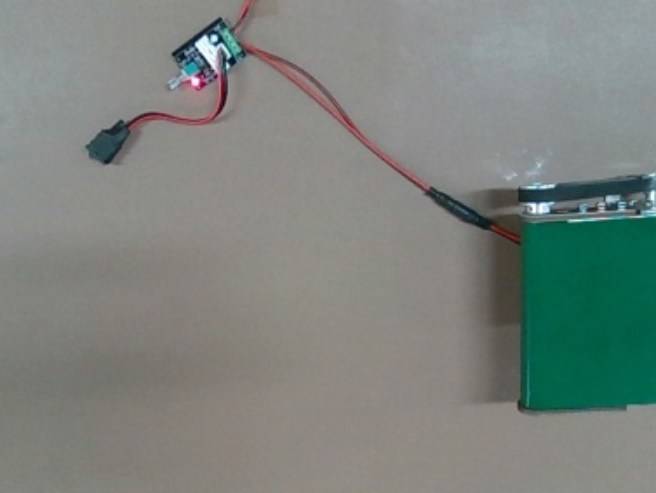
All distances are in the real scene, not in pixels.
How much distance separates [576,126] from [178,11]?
33.2 cm

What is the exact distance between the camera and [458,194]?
1.863 feet

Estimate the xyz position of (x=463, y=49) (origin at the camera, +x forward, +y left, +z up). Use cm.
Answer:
(54.6, -10.7, 15.5)

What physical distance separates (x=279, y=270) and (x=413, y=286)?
11.6cm

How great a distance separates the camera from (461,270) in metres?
0.580

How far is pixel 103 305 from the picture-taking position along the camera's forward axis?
58.3cm

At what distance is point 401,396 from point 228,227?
0.214 metres

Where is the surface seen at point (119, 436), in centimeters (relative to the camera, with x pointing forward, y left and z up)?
(60.6, 19.3, -17.5)

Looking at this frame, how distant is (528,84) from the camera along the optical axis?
55.2 centimetres

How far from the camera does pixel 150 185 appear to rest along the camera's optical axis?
0.564 metres

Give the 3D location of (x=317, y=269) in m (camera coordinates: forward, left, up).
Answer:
(0.579, 0.010, -0.020)

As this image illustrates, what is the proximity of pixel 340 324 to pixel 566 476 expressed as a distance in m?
0.256

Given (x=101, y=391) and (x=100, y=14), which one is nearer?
(x=100, y=14)

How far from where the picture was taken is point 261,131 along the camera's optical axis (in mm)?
557

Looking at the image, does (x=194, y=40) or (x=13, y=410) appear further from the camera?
(x=13, y=410)

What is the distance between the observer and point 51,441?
0.606 m

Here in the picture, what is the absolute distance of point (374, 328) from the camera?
1.931ft

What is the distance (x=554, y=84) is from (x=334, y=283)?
23.9 cm

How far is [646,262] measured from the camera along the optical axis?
0.509 meters

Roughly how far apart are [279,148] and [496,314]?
0.767 ft

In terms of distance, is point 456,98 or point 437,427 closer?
point 456,98
